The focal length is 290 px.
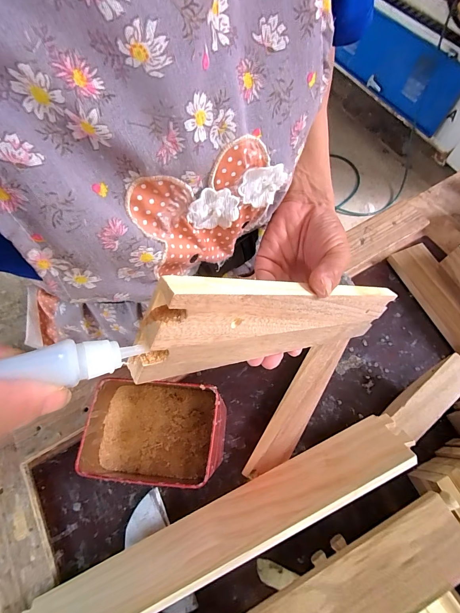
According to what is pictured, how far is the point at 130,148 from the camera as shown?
14.4cm

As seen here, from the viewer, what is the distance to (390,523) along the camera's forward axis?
28.5 centimetres

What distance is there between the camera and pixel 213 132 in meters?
0.16

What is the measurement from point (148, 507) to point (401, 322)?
41.8 cm

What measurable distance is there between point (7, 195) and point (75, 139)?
40 millimetres

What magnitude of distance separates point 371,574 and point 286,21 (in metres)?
0.42

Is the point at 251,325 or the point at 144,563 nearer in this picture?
the point at 251,325

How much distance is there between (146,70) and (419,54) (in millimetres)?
1866

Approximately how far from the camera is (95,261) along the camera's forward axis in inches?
6.69

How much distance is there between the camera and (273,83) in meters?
0.16

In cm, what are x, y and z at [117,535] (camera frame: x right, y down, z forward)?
(-13.1, 26.7, 34.4)

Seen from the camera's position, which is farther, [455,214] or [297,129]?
[455,214]

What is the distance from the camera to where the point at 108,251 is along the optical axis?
0.17 metres

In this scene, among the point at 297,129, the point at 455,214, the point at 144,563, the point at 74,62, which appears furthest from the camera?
the point at 455,214

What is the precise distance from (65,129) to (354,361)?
40.6 centimetres

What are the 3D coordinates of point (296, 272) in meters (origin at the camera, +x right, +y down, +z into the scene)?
(0.061, -0.032, 0.272)

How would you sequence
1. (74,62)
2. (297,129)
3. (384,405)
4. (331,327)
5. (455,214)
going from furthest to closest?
1. (455,214)
2. (384,405)
3. (331,327)
4. (297,129)
5. (74,62)

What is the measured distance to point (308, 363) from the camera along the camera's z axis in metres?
0.40

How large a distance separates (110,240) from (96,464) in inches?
8.36

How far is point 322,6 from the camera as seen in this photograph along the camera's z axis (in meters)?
0.15

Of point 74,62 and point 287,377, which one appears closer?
point 74,62

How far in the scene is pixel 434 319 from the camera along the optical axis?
42.6cm

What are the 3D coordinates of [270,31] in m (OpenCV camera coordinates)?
(0.020, -0.136, 0.146)
